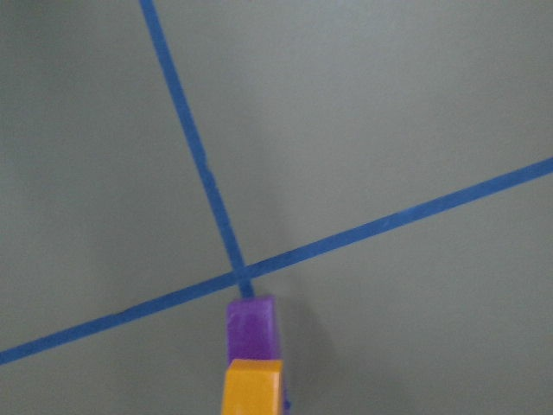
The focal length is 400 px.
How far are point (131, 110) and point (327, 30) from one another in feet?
0.511

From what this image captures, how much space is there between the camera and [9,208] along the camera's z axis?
0.308 meters

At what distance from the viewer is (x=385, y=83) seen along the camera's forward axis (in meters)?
0.283

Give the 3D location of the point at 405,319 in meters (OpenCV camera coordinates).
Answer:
(0.089, 0.079, 0.277)

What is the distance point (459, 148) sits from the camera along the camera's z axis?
0.277m

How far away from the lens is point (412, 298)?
27.7 cm

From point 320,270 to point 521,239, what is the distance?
0.138m

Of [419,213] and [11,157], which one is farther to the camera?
[11,157]

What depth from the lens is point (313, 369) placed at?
11.07 inches

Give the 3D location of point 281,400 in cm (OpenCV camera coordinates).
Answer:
(0.2, 10.7, 22.1)

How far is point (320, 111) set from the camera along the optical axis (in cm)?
28.7

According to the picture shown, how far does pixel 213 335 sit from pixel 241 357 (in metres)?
0.048

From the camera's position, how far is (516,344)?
27.0 centimetres

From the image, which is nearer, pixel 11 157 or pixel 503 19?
pixel 503 19

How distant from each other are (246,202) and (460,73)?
17.6cm

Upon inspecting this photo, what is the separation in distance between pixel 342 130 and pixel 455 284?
132 mm

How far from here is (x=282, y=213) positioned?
0.288 metres

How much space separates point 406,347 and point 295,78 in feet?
0.674

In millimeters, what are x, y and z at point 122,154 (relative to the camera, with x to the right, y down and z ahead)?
(-117, -39, 301)

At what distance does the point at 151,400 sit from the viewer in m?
0.294
